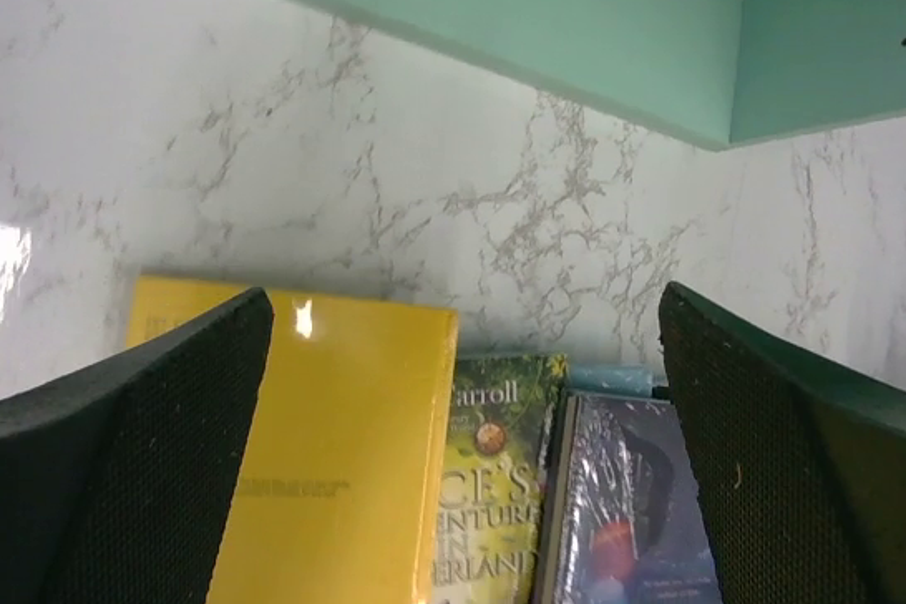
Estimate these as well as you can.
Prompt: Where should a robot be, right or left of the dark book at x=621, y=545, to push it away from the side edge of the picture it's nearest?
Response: right

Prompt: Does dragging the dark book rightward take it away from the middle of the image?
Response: yes

